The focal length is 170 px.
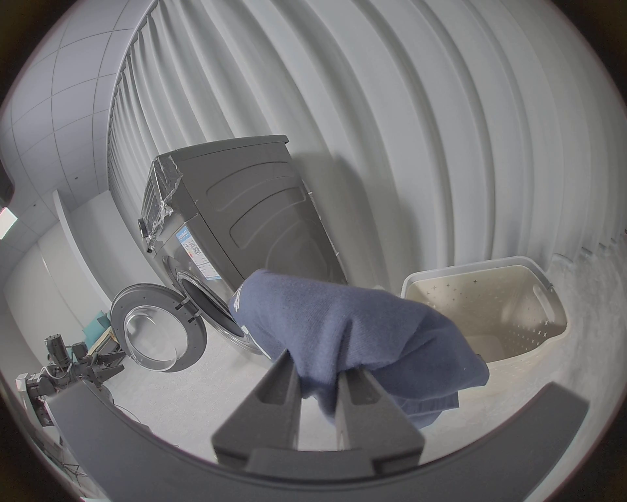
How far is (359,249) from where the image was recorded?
809 mm

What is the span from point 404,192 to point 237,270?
0.645 metres

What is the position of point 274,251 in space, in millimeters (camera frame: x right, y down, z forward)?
(-90, 1, 384)

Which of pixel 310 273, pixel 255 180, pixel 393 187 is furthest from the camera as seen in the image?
pixel 393 187

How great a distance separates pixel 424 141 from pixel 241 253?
0.601m

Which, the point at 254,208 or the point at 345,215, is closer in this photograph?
the point at 254,208

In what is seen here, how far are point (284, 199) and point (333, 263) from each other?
0.969 feet

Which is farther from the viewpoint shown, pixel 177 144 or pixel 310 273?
pixel 177 144

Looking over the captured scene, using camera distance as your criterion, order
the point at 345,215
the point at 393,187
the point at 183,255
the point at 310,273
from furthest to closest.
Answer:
the point at 345,215, the point at 393,187, the point at 310,273, the point at 183,255

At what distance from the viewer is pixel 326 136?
583mm

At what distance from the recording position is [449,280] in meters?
0.385

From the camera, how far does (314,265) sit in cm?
50.7

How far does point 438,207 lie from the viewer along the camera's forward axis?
1.683 ft

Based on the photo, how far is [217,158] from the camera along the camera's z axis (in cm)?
28.1

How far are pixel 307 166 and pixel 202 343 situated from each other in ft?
2.892

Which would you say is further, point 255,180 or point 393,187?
point 393,187

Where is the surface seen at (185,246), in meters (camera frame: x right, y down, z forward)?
(-0.239, -0.008, 0.271)

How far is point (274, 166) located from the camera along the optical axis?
0.424 m

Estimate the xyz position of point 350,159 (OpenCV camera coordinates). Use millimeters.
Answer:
(129, -322, 554)

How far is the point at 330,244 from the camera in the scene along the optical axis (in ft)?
2.020

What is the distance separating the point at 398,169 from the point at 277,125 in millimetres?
489

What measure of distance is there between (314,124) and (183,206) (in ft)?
1.931

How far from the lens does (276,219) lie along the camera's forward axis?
404 mm
